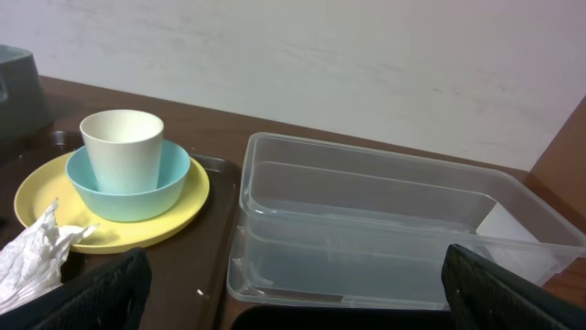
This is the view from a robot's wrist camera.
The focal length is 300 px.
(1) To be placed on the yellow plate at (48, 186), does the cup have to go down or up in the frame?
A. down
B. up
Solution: A. down
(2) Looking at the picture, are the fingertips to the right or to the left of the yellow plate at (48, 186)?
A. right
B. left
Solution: A. right
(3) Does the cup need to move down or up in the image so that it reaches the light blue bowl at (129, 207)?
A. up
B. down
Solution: B. down
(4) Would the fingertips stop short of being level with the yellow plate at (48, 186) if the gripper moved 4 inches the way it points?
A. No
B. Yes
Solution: B. Yes
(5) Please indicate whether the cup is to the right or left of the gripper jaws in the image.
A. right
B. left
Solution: B. left
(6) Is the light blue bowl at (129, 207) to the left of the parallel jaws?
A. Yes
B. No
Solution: A. Yes
